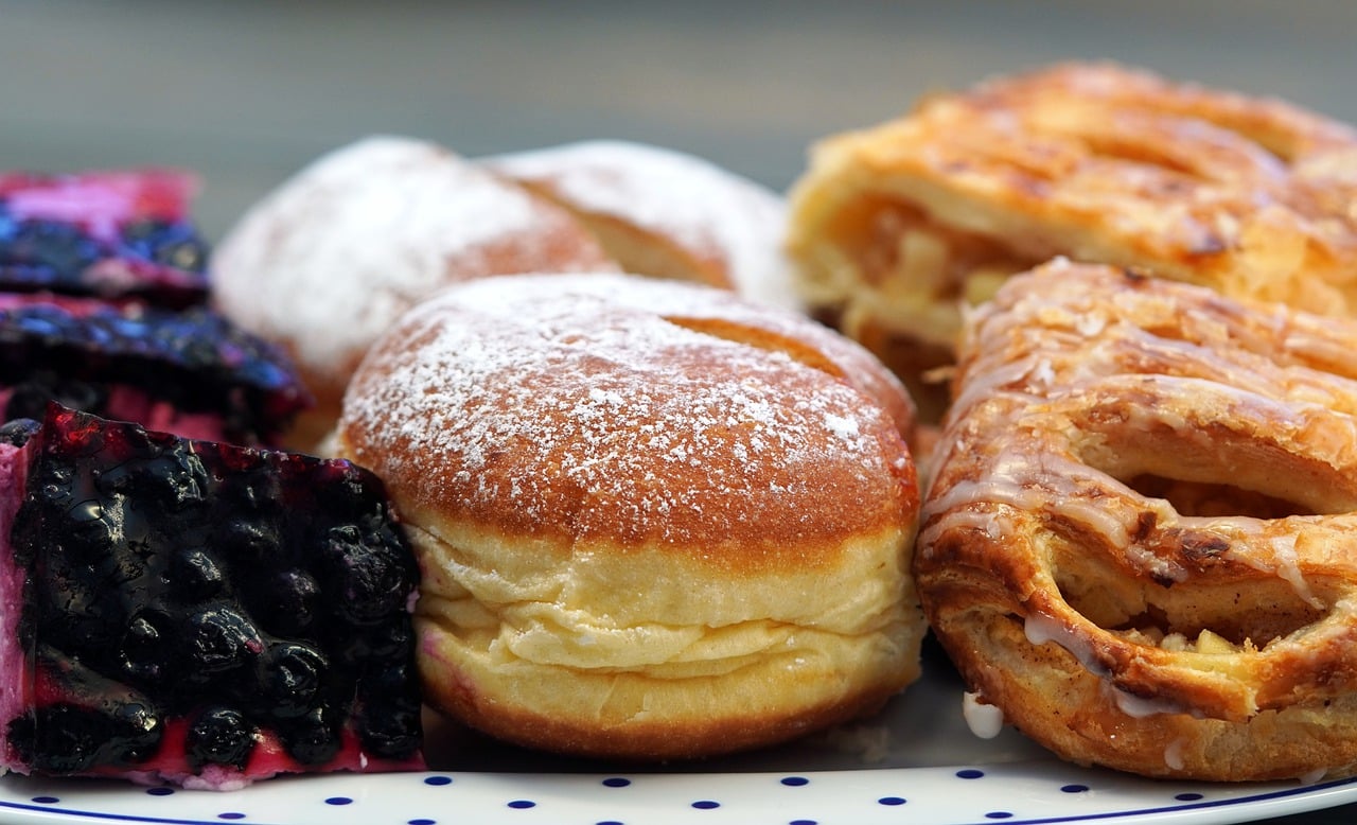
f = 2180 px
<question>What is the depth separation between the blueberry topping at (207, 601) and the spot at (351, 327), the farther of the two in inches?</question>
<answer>5.2 in</answer>
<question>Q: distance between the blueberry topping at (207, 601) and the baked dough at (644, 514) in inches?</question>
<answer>2.5 in</answer>
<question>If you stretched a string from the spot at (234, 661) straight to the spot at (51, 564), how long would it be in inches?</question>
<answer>1.2 in</answer>
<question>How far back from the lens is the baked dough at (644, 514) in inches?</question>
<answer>12.6 in</answer>
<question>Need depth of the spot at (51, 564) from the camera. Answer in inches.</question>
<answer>12.2 in</answer>
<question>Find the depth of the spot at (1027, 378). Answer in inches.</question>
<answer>14.0 in</answer>
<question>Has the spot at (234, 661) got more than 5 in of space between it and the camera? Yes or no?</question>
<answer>Yes</answer>
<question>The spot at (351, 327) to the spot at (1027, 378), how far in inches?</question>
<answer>6.1 in</answer>
